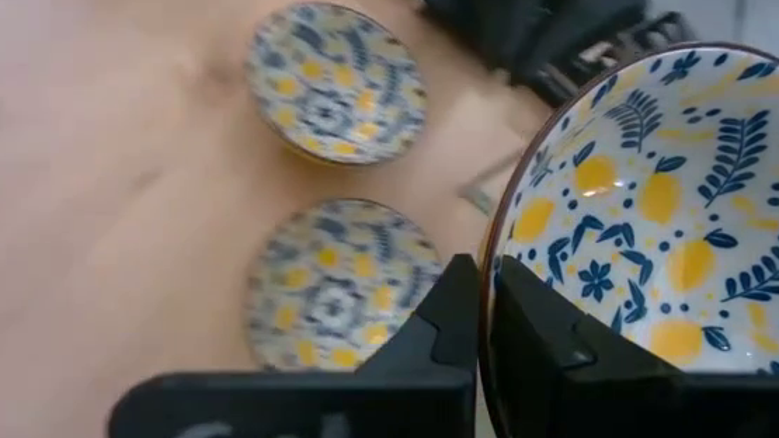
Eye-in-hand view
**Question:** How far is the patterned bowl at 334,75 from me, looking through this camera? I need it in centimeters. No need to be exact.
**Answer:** 35 cm

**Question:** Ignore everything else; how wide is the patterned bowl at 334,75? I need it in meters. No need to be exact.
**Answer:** 0.12 m

